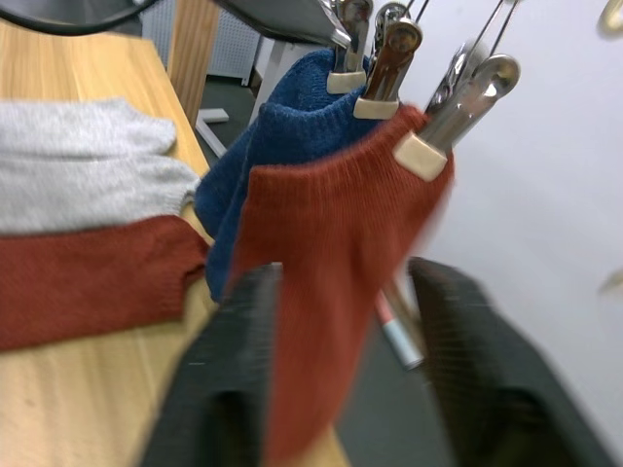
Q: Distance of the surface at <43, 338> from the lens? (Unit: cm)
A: ~22.5 cm
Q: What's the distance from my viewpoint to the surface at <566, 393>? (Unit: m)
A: ~0.060 m
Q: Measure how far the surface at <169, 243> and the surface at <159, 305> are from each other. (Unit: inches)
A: ~2.2 in
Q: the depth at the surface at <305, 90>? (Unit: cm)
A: ~19.2 cm
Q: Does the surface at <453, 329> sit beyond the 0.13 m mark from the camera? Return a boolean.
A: false
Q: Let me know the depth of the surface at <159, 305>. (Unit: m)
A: ~0.267 m
